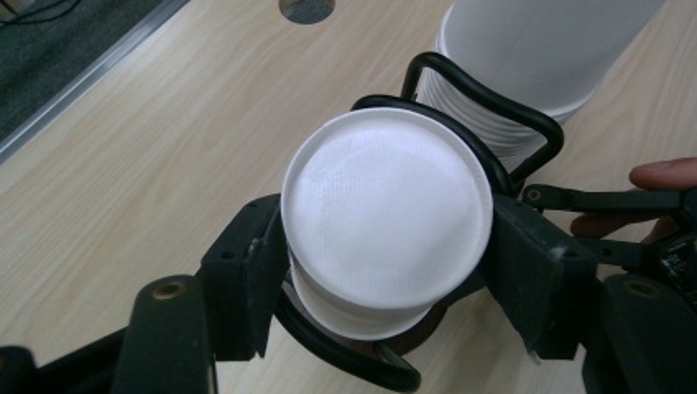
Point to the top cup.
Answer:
(387, 217)

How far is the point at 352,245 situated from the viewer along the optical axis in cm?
8.3

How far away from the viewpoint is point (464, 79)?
5.15 inches

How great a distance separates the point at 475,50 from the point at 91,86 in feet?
0.961

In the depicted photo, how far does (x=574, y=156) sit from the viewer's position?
10.41 inches

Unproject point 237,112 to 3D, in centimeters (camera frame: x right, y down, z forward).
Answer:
(-8.6, -6.6, 27.5)

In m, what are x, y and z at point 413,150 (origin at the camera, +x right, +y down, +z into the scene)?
(0.016, -0.012, 0.090)

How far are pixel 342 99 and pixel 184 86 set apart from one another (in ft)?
0.413

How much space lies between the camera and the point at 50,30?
1087mm

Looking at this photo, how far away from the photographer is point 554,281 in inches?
2.71

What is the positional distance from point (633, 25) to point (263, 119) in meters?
0.223

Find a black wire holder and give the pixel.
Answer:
[484,99]

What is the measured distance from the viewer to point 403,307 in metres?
0.079

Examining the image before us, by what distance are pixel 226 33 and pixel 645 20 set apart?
0.283 metres

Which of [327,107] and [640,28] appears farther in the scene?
[327,107]

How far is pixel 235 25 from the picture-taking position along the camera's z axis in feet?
0.995

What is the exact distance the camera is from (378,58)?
29.4 cm

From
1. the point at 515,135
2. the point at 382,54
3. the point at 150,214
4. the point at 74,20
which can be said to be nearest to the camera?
the point at 515,135

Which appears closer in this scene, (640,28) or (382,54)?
(640,28)
